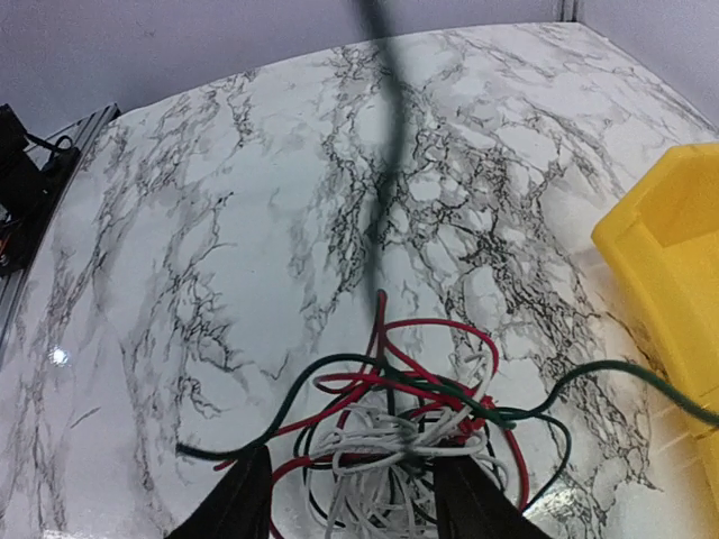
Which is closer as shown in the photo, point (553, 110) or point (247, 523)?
point (247, 523)

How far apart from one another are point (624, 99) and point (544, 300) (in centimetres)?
26.8

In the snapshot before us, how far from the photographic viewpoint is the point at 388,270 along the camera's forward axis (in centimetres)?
22.1

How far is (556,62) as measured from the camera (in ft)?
1.140

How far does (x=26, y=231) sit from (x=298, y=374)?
35.2 centimetres

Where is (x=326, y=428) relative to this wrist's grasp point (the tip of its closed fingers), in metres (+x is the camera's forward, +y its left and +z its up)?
(0.078, 0.012, -0.024)

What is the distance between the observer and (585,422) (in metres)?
0.150

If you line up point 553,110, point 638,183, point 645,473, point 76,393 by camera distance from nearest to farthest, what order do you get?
point 645,473
point 638,183
point 76,393
point 553,110

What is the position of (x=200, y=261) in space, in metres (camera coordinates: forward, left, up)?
(0.251, 0.102, 0.004)

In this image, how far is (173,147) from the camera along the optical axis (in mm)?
354

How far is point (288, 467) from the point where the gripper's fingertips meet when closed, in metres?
0.086

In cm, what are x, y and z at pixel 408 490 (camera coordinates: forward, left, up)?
(14.8, -2.5, -9.7)

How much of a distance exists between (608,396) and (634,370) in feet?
0.074

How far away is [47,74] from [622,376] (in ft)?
2.481

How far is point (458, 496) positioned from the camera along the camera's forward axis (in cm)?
7.2

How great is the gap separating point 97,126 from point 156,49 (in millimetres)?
141

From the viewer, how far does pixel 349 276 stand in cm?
22.3

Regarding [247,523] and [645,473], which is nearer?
[247,523]

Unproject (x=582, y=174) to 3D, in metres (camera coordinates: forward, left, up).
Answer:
(0.242, -0.168, 0.067)

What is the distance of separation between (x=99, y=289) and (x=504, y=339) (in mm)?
280

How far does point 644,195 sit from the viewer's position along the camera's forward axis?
0.153 m

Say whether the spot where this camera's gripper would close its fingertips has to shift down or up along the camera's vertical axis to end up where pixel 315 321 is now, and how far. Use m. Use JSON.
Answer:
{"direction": "up", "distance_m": 0.022}

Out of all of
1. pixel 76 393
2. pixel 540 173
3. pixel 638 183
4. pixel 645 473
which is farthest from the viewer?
pixel 540 173

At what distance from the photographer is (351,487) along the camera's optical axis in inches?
5.82

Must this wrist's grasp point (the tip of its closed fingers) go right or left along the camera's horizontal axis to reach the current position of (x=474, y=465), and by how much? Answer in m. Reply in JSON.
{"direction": "right", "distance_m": 0.027}

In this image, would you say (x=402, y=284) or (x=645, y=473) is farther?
(x=402, y=284)

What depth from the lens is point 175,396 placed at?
193mm
